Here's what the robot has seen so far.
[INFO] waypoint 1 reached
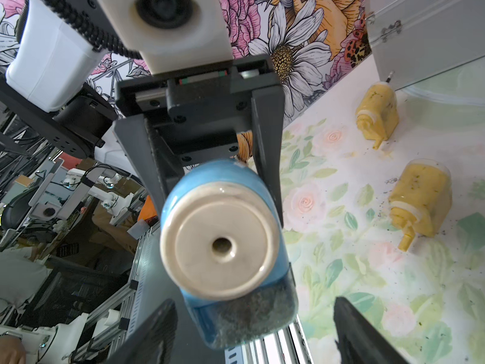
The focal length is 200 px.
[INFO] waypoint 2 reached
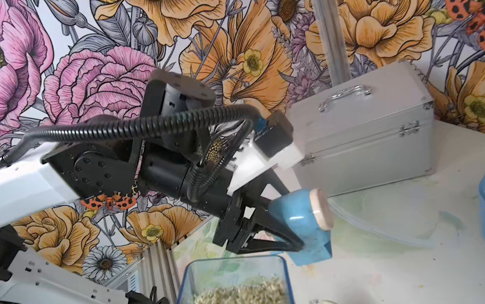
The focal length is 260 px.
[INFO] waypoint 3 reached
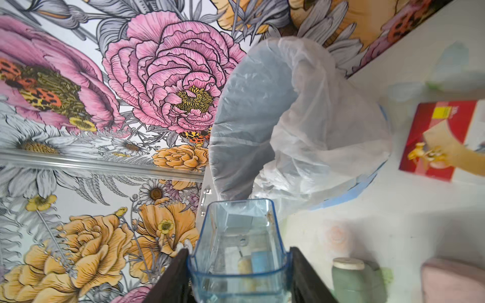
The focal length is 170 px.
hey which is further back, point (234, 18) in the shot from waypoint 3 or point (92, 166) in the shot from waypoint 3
Point (92, 166) in the shot from waypoint 3.

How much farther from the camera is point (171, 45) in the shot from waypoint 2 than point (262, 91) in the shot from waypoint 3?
27.4 cm.

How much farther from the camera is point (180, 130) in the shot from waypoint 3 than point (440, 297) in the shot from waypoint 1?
31.7 cm.

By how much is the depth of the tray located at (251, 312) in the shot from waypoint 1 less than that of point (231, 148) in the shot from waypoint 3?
25.0 cm.

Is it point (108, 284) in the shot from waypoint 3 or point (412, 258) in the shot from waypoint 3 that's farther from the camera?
Point (108, 284) in the shot from waypoint 3.

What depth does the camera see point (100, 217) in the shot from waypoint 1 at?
Approx. 141.2 cm.

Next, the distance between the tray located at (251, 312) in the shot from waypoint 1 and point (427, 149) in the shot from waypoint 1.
Approx. 39.7 cm.

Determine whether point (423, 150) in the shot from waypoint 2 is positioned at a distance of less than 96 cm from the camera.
Yep.

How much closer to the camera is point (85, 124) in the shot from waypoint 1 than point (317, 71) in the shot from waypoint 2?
43.8 cm.

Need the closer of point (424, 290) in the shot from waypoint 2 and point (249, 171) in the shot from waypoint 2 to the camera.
Point (249, 171) in the shot from waypoint 2.

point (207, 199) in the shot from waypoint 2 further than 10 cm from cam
Yep.

